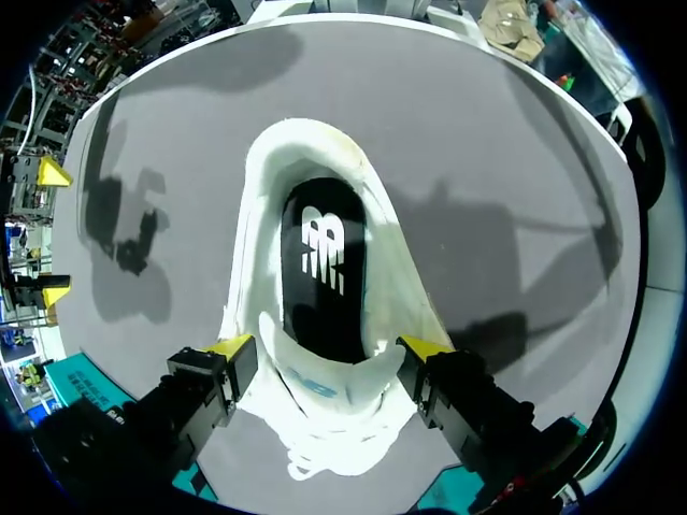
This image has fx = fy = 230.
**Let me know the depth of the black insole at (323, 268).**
15.3 cm

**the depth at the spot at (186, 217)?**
19.4 cm

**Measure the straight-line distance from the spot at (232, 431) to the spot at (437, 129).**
42.0 cm

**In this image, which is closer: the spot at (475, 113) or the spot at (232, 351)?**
The spot at (232, 351)

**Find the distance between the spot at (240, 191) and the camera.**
19.2 cm

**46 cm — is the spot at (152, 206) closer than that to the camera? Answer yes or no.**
Yes

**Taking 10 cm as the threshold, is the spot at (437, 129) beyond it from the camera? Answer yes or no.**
Yes

